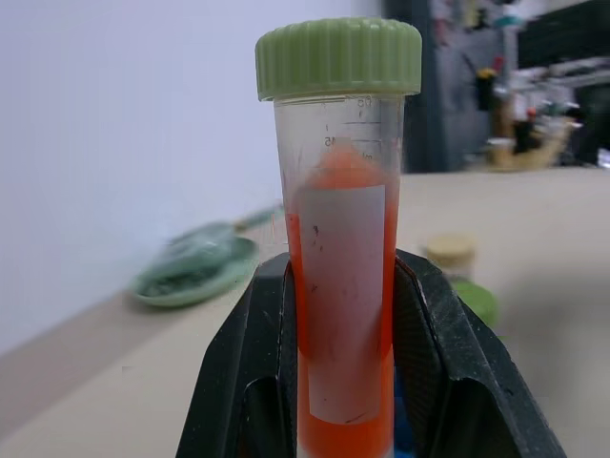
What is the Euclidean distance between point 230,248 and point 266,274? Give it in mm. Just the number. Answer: 499
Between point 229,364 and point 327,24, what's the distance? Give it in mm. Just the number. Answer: 62
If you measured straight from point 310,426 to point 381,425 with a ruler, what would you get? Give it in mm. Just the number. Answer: 18
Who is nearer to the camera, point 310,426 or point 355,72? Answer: point 355,72
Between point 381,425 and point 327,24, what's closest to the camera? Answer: point 327,24
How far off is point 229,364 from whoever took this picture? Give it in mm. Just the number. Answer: 62
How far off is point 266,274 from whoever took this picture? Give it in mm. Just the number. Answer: 84
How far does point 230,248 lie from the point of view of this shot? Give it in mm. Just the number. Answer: 572
